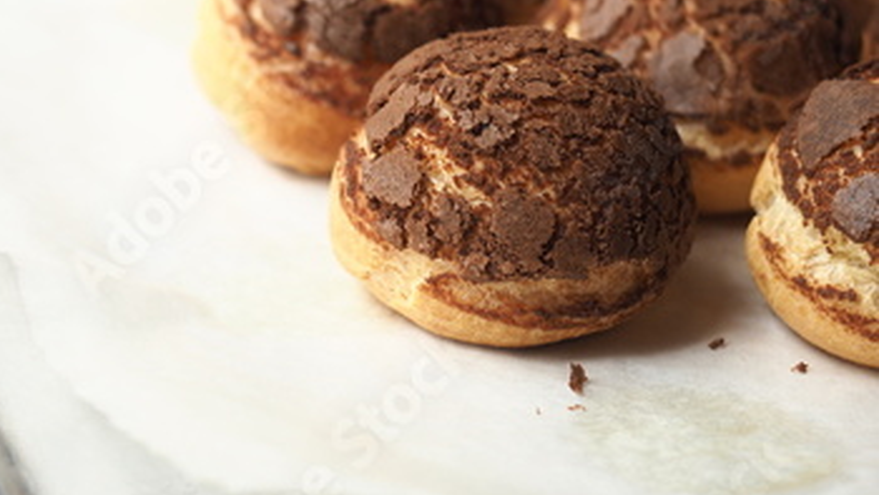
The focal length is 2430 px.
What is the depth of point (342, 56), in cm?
47.7
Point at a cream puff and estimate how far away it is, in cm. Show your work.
Position in the image: (513, 189)
Endpoints: (332, 182), (691, 199)
Size in pixels = √((691 − 332)² + (199 − 182)²) = 359 px
Physical size ≈ 6.4 cm
Distance from the camera = focal length × physical size ÷ size in pixels = 2430 × 6.4 ÷ 359 = 43.3 cm
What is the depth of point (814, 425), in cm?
42.8
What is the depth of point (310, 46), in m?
0.479
